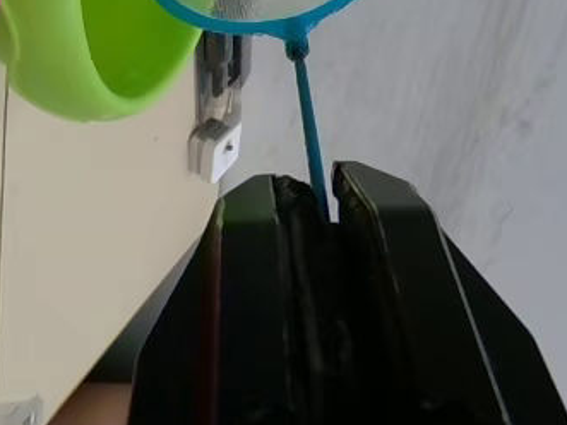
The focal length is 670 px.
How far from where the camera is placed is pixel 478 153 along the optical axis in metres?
0.633

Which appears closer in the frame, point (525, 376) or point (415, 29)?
point (525, 376)

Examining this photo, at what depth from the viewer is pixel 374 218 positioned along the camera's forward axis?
0.072 meters

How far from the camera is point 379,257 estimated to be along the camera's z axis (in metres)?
0.068

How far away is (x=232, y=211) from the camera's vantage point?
76 mm

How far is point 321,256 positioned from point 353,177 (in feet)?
0.044

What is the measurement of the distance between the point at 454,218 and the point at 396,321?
0.622 m

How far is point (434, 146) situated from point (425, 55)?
0.089 m

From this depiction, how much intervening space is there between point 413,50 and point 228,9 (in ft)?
1.509

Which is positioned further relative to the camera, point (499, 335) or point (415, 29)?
point (415, 29)

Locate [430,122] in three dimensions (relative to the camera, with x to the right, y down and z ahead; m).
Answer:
(0.138, -0.085, 0.631)

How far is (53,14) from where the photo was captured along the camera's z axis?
0.176 metres

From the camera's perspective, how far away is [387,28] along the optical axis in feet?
1.951

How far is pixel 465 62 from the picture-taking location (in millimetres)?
599

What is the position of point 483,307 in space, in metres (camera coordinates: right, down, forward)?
(0.019, 0.009, 0.067)

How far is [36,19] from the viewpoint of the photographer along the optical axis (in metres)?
0.176

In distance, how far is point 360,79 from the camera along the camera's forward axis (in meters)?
0.621

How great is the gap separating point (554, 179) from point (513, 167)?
37 mm

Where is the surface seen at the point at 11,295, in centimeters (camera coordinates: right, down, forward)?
(-14.5, 4.4, 35.5)
